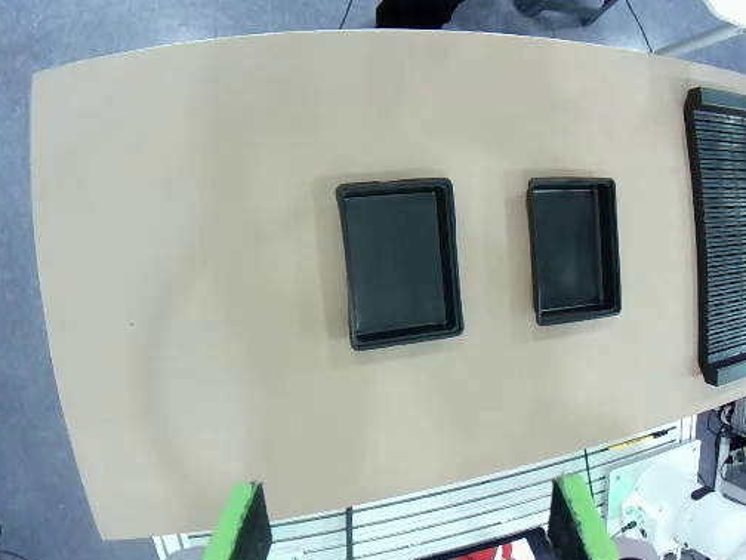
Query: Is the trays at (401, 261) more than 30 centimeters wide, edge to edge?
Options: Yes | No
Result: No
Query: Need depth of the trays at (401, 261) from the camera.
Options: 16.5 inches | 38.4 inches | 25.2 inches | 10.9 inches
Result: 25.2 inches
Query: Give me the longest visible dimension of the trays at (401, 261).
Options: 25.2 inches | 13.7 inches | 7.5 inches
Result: 7.5 inches
